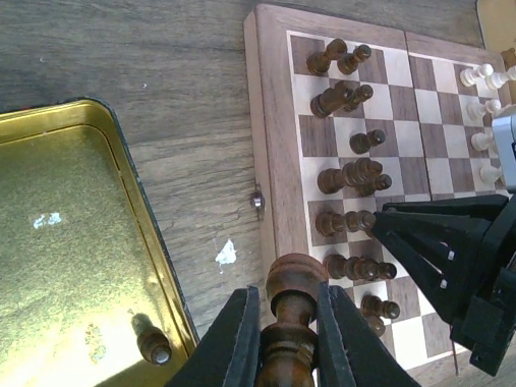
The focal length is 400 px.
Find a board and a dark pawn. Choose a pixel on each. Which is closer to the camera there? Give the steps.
Board: pixel (417, 105), depth ≈ 34.3 cm
Dark pawn: pixel (320, 60), depth ≈ 28.8 cm
Depths: 28.8 < 34.3
Answer: dark pawn
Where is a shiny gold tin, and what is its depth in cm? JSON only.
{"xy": [62, 258], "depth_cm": 22.0}
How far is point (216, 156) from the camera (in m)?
0.28
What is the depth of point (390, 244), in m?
0.26
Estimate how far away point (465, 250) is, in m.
0.21
